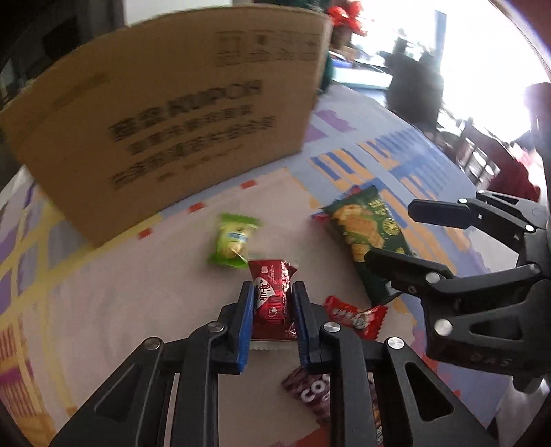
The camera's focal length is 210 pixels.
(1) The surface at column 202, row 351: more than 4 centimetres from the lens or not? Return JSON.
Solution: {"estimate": true}
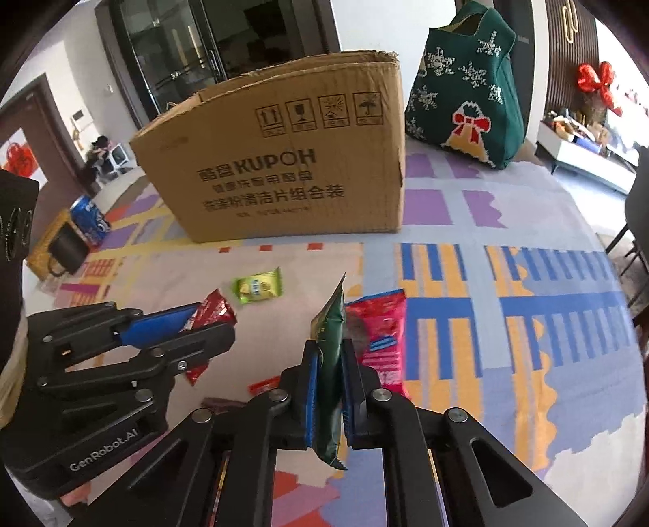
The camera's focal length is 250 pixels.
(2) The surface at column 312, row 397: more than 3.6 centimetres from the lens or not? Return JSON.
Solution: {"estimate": true}
